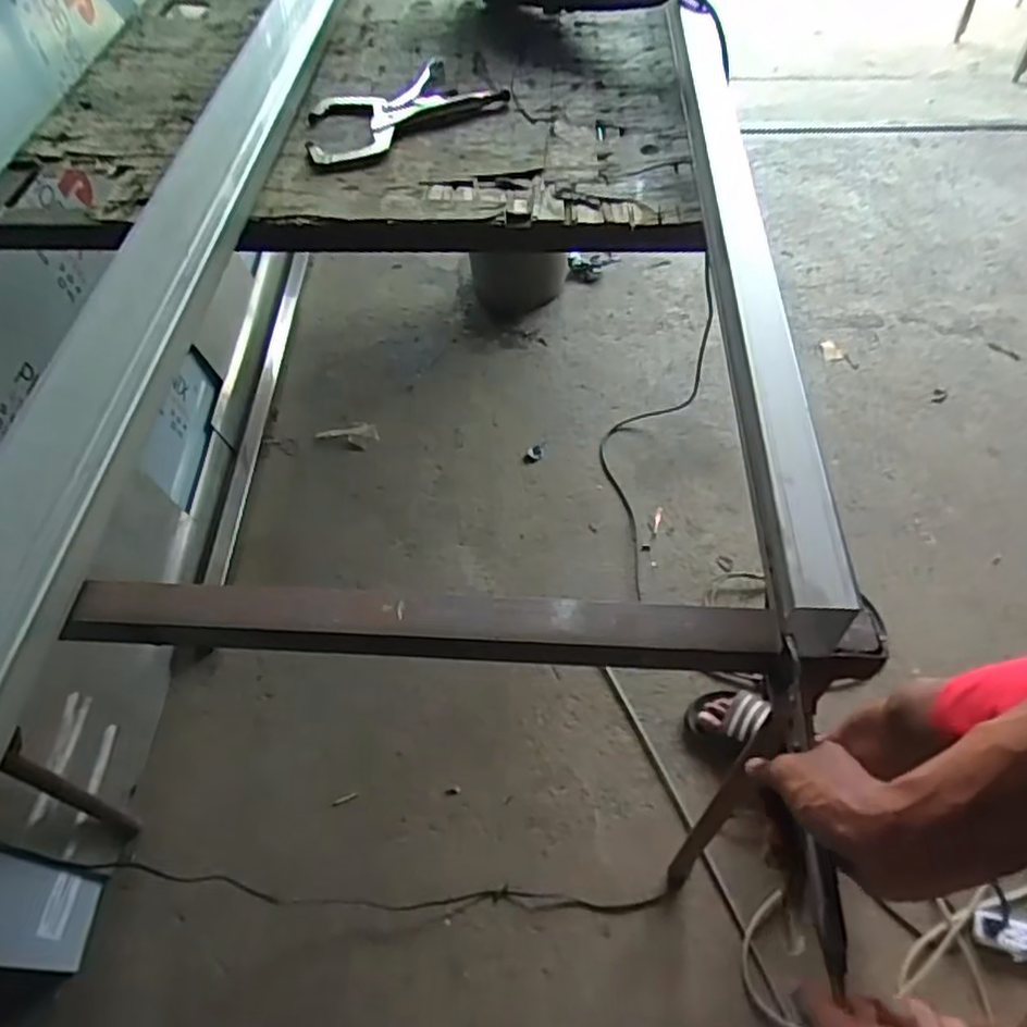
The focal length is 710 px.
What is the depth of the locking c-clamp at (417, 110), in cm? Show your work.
Opposite edges: (309, 160), (507, 88)
Physical size ≈ 28.4 cm
Apparent size = √((507 - 309)² + (160 - 88)²) = 211 px
Depth = focal length · physical size / apparent size = 710 · 28.4 / 211 = 95.6 cm
